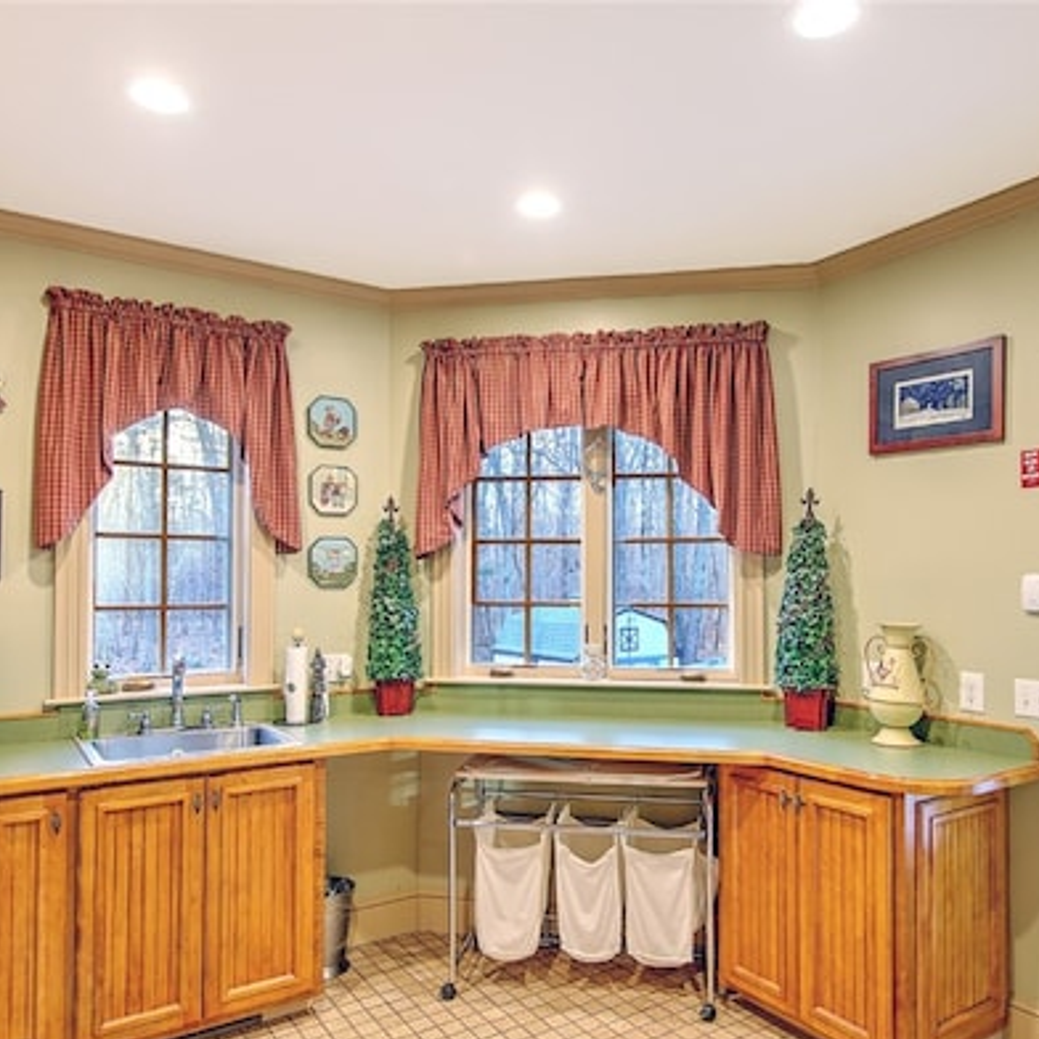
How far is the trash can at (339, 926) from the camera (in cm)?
335.4
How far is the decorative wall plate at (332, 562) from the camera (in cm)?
367.4
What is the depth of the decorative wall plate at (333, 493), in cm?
368.2
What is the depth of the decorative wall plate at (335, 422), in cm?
368.4
